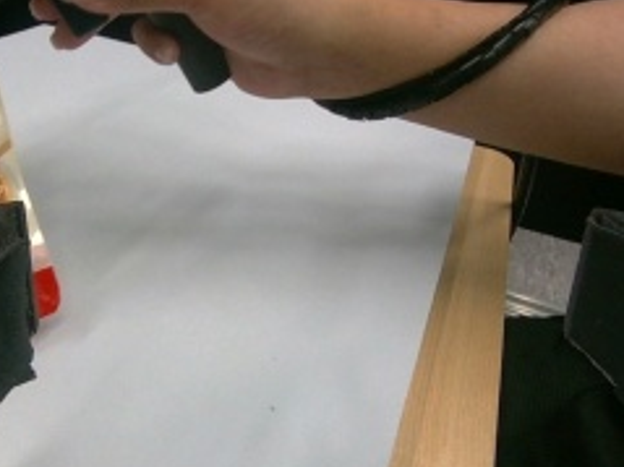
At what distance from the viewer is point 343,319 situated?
11.29 inches

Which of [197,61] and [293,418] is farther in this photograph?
[197,61]

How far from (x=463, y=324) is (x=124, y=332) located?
18.6 centimetres

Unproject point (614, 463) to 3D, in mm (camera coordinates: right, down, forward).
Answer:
(120, 92, 245)

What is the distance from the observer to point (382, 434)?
23.3 centimetres

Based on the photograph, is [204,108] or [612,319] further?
[204,108]

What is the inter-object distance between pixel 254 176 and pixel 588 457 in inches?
9.86

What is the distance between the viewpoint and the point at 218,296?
0.286m

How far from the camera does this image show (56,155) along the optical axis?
15.03 inches

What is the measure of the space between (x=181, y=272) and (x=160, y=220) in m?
0.052

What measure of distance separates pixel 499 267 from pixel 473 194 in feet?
0.305

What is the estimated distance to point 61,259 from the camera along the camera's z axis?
289 mm

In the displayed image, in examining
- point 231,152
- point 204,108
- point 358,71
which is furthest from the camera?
point 204,108

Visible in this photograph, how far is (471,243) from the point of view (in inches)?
15.78

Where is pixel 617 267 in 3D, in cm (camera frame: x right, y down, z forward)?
(4.6, 0.5, 9.2)

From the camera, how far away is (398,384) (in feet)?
0.843

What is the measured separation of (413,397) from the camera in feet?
0.915

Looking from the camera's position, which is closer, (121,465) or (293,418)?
(121,465)

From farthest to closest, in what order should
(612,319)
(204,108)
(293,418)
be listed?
(204,108)
(293,418)
(612,319)

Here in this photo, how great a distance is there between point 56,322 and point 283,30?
0.168 metres

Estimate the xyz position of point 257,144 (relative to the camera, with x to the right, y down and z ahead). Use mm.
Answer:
(-44, -70, 441)

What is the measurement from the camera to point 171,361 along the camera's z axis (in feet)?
0.804

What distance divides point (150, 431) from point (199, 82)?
0.164 meters
